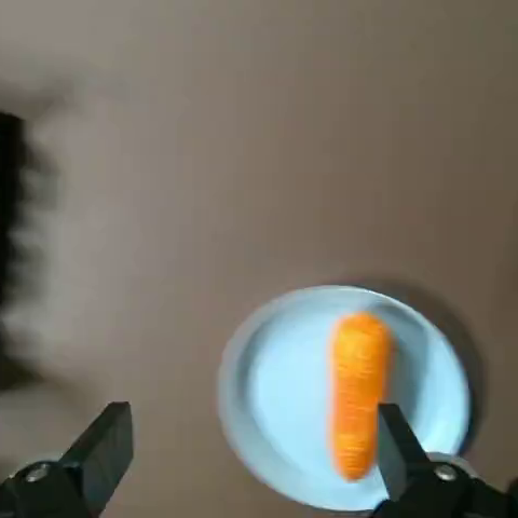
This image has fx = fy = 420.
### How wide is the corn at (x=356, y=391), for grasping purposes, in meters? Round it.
About 0.04 metres

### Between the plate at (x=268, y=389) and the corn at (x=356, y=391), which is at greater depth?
The plate

